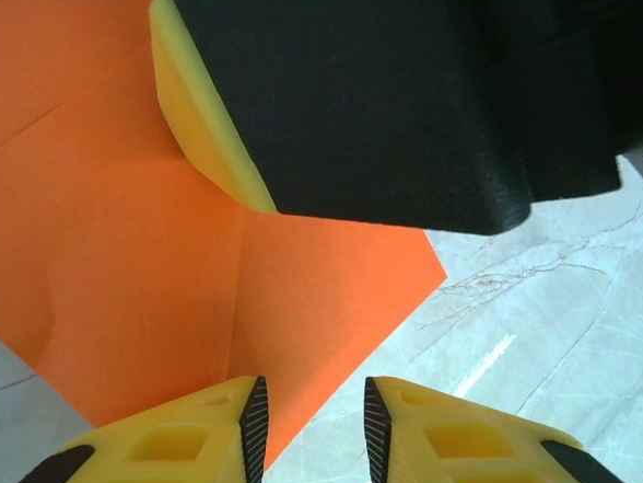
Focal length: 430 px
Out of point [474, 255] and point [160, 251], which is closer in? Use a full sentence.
Comparing point [474, 255] and point [160, 251], the smaller distance from the camera belongs to point [160, 251].
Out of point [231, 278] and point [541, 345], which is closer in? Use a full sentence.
Comparing point [231, 278] and point [541, 345], the smaller distance from the camera belongs to point [231, 278].
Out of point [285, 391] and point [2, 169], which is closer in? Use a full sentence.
Comparing point [285, 391] and point [2, 169], the smaller distance from the camera belongs to point [2, 169].
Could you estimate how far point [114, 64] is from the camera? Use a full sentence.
The z-distance from the camera to point [114, 64] is 8.8cm.
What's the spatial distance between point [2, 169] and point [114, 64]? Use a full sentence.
Measured in 3D, the distance from point [2, 169] to point [114, 64] is 3.0cm.
